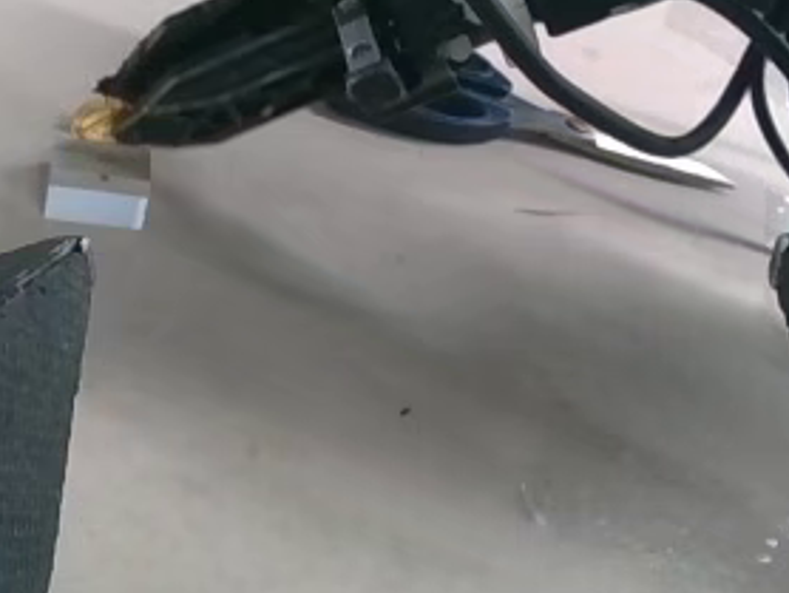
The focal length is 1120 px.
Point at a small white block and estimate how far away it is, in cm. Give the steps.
Position in the image: (95, 180)
Opposite edges: (50, 179), (148, 190)
Apparent size = √((148 − 50)² + (190 − 179)²) = 99 px
True size ≈ 2.8 cm
Distance from the camera = focal length × true size ÷ apparent size = 1120 × 2.8 ÷ 99 = 31.7 cm
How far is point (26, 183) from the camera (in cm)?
33.2
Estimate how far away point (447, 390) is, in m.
0.31
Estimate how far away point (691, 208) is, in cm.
43.4
